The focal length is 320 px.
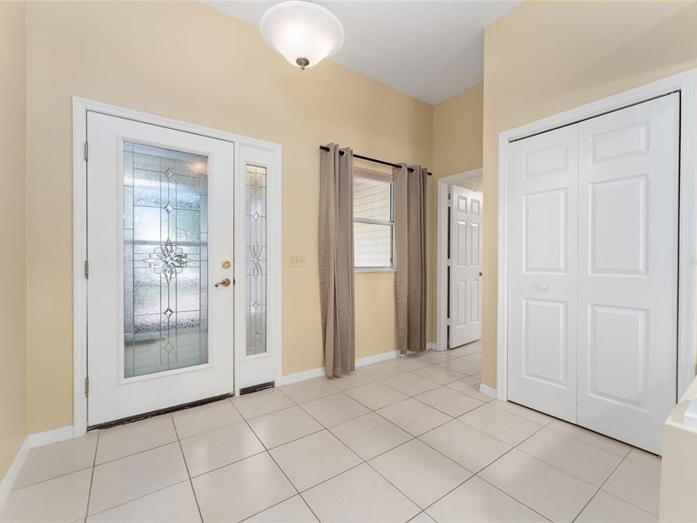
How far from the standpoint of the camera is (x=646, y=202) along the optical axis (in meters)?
1.87

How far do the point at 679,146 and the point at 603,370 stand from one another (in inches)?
53.0

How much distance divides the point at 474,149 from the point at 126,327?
3.64m

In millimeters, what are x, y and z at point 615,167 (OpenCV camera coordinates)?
(1621, -571, 1991)

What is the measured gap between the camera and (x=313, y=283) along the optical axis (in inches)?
118

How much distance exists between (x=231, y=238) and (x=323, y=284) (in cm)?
94

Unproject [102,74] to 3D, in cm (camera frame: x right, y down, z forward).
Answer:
(-160, -122, 203)

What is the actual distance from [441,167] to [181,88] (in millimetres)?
2840

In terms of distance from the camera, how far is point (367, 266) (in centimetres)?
349

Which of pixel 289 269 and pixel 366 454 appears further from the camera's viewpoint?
pixel 289 269

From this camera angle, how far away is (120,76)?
2097 mm

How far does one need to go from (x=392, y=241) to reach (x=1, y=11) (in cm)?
324

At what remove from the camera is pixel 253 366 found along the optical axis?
2.67 m

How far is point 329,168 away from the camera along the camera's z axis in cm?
300

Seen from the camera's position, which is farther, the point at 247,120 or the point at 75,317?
the point at 247,120

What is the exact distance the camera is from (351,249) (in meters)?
3.12

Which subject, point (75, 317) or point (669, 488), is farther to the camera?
point (75, 317)

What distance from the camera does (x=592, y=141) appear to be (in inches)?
82.6

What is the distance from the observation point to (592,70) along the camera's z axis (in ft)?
6.92

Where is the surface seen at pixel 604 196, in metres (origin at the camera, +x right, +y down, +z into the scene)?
(1.59, -0.40, 2.04)

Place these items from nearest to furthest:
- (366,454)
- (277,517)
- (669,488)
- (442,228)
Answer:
(669,488), (277,517), (366,454), (442,228)

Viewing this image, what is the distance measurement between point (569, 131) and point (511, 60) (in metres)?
0.80

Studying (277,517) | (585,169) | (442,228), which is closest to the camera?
(277,517)
